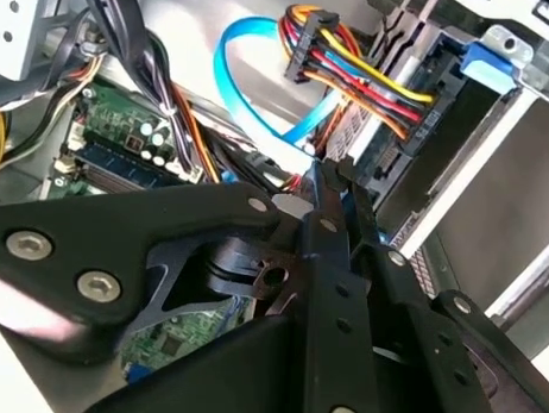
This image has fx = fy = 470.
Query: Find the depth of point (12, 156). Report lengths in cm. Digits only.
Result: 33.2
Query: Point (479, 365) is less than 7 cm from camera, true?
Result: Nope
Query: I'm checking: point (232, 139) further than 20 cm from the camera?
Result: Yep
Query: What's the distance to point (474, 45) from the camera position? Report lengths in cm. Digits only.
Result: 15.2
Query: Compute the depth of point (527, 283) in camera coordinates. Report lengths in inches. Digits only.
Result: 6.8
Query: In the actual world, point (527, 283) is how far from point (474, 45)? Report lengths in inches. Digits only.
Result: 3.6
